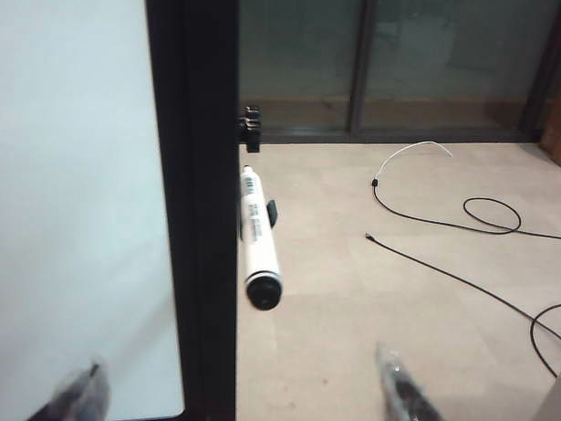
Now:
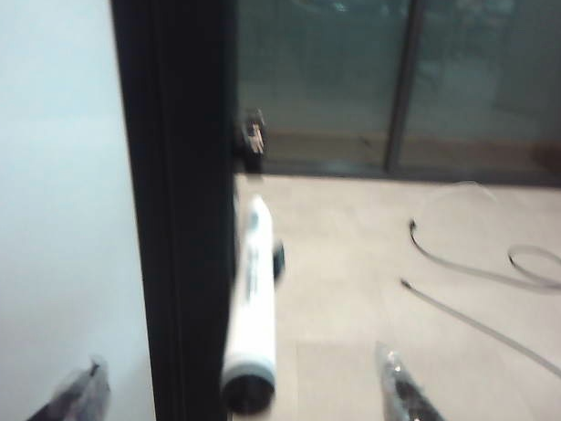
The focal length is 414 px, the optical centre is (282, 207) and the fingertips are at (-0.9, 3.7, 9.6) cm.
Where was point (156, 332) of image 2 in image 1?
[179, 274]
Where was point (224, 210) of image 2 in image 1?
[234, 179]
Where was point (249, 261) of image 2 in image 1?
[251, 214]
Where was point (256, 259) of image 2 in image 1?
[256, 212]
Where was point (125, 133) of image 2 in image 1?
[155, 122]
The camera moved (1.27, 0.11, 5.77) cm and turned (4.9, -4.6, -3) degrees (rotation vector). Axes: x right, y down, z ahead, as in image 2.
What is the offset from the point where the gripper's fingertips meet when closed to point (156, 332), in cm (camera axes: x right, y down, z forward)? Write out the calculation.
Same point in image 1: (179, 274)
Lens distortion: small
Corrected for the turn = (179, 274) rotated by (-4.9, 4.6, 3) degrees = (208, 305)
Shift in x = 208 - 156 = 52 px
Pixels from centre = 208 - 282 = -74 px
Depth = (focal length · move right - pixels from centre · move ahead) / shift = (414 · 1.27 - (-74) · 5.77) / 52 = (525.78 - (-426.98)) / 52 = 952.76 / 52 = 18.3 cm
Right of the camera = (x - centre x) · depth / focal length = (156 - 282) · 18.3 / 414 = -5.6 cm
Down from the camera = (y - centre y) · depth / focal length = (332 - 207) · 18.3 / 414 = 5.5 cm
Offset = (right, down, depth) - fingertips = (-5.6, 5.5, 18.3) - (-0.9, 3.7, 9.6) = (-4.7, 1.8, 8.7) cm
Is that point where the fingertips would close? no
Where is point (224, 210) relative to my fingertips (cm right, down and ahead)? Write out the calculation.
Same point in image 1: (234, 179)
Lens distortion: small
Corrected for the turn = (234, 179) rotated by (-4.9, 4.6, 3) degrees = (268, 213)
Shift in x = 268 - 224 = 44 px
Pixels from centre = 268 - 282 = -14 px
Depth = (focal length · move right - pixels from centre · move ahead) / shift = (414 · 1.27 - (-14) · 5.77) / 44 = (525.78 - (-80.78)) / 44 = 606.56 / 44 = 13.8 cm
Right of the camera = (x - centre x) · depth / focal length = (224 - 282) · 13.8 / 414 = -1.9 cm
Down from the camera = (y - centre y) · depth / focal length = (210 - 207) · 13.8 / 414 = 0.1 cm
Offset = (right, down, depth) - fingertips = (-1.9, 0.1, 13.8) - (-0.9, 3.7, 9.6) = (-1.0, -3.6, 4.2) cm
Is that point where the fingertips would close? no
